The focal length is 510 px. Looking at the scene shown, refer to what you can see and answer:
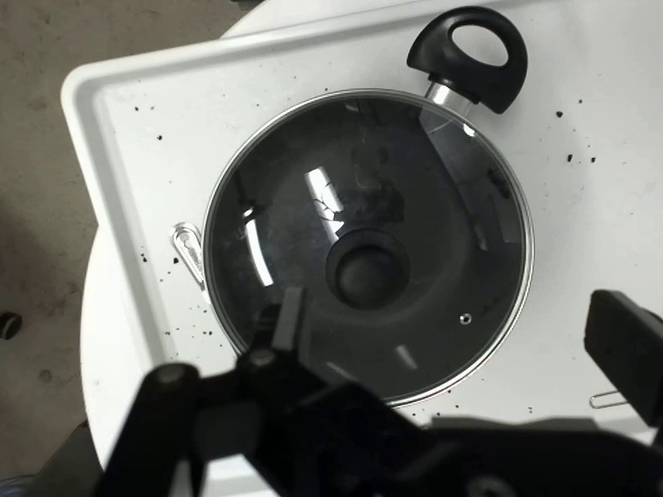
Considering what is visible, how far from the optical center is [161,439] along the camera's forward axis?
0.09 m

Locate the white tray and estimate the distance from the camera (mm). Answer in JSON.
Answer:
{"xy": [660, 159], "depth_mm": 460}

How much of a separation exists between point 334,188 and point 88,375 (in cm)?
34.5

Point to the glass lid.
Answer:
[440,206]

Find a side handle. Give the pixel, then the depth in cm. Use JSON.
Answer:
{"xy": [502, 75], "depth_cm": 33.9}

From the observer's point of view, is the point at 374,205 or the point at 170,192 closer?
the point at 374,205

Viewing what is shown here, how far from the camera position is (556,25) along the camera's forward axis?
0.43 metres

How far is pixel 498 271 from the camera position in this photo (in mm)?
393

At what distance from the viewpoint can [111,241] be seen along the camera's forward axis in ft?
1.64

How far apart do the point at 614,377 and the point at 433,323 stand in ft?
0.97

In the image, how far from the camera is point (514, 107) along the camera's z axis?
0.45 metres

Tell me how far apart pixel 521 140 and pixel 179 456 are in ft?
1.46

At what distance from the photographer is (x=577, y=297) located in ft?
1.63

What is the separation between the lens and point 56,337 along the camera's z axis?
146.7 cm

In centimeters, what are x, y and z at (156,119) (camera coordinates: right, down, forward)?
(-16.2, -12.0, 47.8)

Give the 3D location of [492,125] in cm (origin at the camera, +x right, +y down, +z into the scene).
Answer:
(14.7, -11.3, 45.8)

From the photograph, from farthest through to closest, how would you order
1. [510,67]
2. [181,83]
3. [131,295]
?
[131,295] → [181,83] → [510,67]

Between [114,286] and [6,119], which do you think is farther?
[6,119]

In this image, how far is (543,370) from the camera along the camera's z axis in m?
0.52

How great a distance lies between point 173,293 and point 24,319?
3.863 feet
